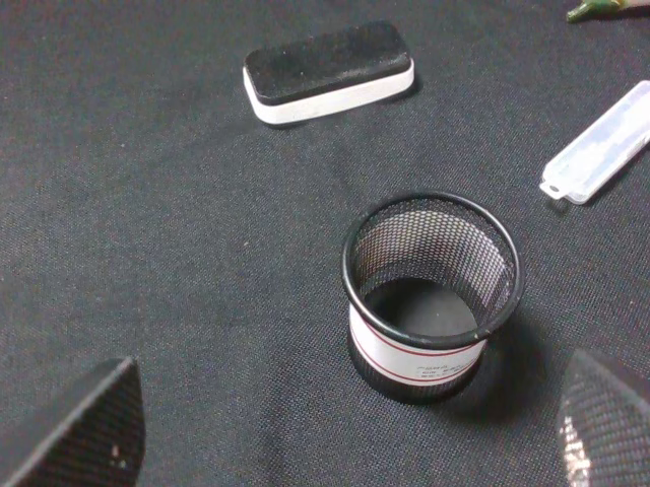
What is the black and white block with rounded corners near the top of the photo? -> A whiteboard eraser
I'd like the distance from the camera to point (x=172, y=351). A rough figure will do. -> 37cm
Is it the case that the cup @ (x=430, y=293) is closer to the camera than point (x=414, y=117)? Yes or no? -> yes
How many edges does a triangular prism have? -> Nine
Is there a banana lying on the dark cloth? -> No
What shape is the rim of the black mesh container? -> Round, like a circle
